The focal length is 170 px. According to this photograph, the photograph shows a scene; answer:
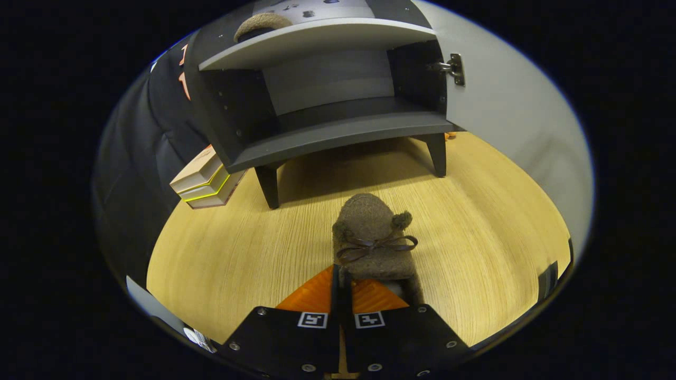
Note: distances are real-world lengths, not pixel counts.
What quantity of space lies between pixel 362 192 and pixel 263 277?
0.211 metres

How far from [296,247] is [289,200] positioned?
0.104 meters

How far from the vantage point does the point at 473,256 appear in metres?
0.158

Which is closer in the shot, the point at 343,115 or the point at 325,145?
the point at 325,145

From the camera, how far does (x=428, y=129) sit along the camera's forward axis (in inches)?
7.45

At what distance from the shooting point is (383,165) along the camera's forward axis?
0.310 meters

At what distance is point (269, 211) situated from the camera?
0.288 metres

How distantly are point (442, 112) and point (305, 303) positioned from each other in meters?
0.309

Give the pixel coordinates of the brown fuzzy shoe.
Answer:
[372,237]

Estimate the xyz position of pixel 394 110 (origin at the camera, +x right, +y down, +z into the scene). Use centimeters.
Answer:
(8.9, -17.0, 25.0)

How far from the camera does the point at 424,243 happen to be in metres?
0.191

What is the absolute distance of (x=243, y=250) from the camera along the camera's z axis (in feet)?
0.775

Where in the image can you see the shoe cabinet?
(338, 131)

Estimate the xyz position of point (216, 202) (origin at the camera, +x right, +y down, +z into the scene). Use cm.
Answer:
(-30.1, 1.6, 33.4)

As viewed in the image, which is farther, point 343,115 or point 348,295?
point 343,115

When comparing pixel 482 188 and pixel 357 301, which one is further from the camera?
pixel 482 188

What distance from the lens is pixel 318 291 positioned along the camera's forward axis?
0.328 feet

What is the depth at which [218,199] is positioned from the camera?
0.325 metres

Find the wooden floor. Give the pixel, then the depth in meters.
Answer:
(237, 253), 0.234 meters

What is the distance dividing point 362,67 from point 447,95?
0.269 m
